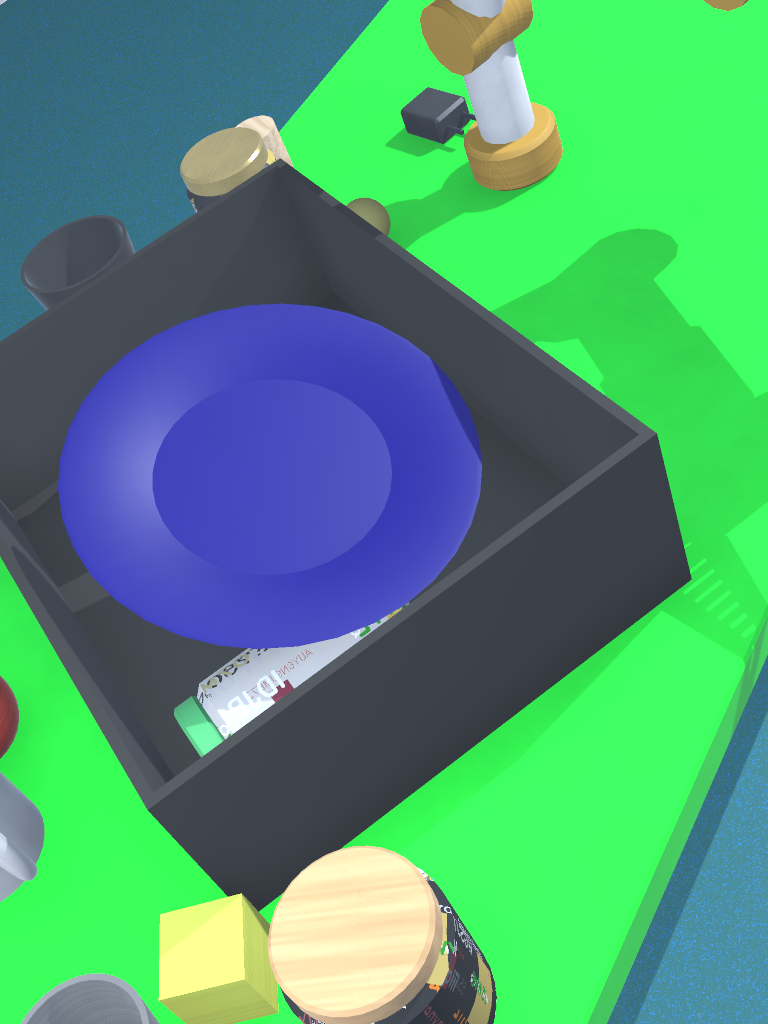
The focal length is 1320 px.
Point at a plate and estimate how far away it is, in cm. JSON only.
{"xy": [270, 476], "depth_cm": 73.6}
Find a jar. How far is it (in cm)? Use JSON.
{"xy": [376, 946], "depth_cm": 54.2}
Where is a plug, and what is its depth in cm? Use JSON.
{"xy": [436, 115], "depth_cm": 106.8}
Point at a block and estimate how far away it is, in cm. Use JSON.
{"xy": [216, 963], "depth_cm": 62.1}
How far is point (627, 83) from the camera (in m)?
1.056
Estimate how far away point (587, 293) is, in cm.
90.9
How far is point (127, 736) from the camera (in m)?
0.659
